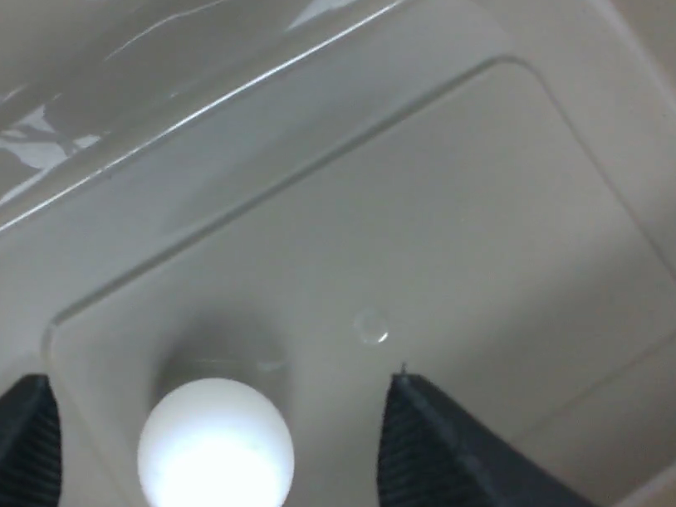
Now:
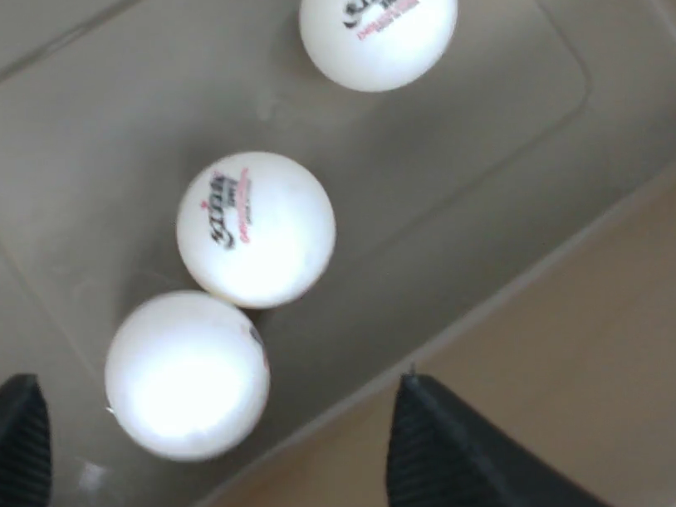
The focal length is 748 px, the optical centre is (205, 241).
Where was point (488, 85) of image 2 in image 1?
[584, 302]
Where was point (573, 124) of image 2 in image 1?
[671, 342]
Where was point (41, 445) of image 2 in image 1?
on the gripper
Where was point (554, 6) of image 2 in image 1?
[650, 223]
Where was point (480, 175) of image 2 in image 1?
[576, 393]
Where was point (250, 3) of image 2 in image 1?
[347, 217]
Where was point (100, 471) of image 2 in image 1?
out of view
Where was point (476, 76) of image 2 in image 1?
[571, 292]
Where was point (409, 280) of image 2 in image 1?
hidden
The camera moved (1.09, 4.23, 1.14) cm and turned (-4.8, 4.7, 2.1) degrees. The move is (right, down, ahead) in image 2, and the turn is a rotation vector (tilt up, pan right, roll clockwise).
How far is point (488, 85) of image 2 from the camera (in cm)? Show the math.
In image 1: (584, 302)
Lens distortion: small
Corrected for the turn = (584, 302) rotated by (4.8, -4.7, -2.1) degrees = (510, 226)
Disparity in y = 226 - 85 = 141 px
Pixels from centre = 226 - 241 = -15 px
Depth = (focal length * move down - pixels from centre * move ahead) / disparity = (748 * 4.23 - (-15) * 1.14) / 141 = (3164.04 - (-17.1)) / 141 = 3181.14 / 141 = 22.6 cm
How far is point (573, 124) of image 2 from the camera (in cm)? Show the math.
In image 1: (671, 342)
Lens distortion: small
Corrected for the turn = (671, 342) rotated by (4.8, -4.7, -2.1) degrees = (589, 260)
Disparity in y = 260 - 124 = 136 px
Pixels from centre = 260 - 241 = 19 px
Depth = (focal length * move down - pixels from centre * move ahead) / disparity = (748 * 4.23 - 19 * 1.14) / 136 = (3164.04 - 21.66) / 136 = 3142.38 / 136 = 23.1 cm
